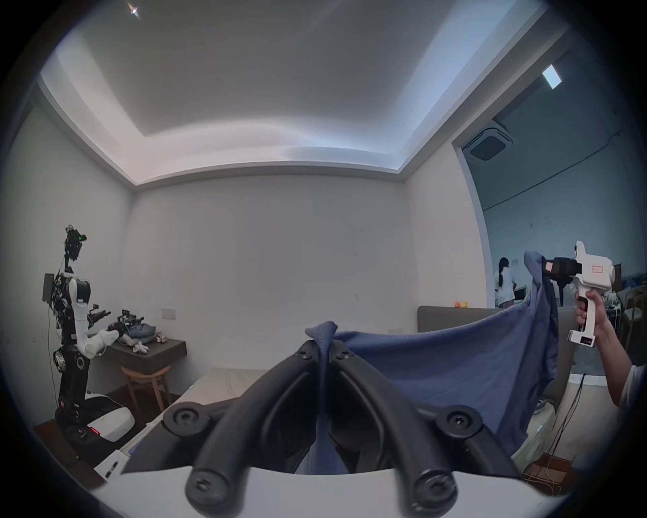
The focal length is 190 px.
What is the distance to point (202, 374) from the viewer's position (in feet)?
4.437

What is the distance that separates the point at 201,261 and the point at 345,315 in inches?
55.49

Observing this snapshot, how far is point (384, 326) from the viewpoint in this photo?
66.13 inches

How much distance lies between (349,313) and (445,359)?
61.54 inches

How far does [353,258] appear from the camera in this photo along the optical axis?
1.743 m

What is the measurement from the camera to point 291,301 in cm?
159.3

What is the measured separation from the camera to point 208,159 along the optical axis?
5.144 ft

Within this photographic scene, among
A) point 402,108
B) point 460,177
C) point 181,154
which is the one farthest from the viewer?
point 181,154

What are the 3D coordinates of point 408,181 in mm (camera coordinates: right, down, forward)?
(944, -874, 1891)

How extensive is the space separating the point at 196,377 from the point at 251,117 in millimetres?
2484

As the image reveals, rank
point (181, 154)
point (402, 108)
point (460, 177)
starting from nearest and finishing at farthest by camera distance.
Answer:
point (460, 177)
point (402, 108)
point (181, 154)

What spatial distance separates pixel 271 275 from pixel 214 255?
563mm

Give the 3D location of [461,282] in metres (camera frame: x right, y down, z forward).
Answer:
(1.062, 0.173, 1.224)

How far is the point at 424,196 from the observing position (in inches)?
64.92

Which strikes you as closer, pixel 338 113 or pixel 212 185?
pixel 338 113

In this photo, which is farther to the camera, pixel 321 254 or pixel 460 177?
pixel 321 254

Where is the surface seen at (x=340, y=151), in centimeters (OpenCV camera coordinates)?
(18.0, -115.1, 182.3)

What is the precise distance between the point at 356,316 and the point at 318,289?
0.424 meters

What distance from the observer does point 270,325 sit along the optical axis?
1.532 meters

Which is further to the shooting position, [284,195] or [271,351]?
[284,195]

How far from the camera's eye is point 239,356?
1.445m

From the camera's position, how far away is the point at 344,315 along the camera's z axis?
64.68 inches

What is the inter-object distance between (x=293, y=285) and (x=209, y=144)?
1.709 metres
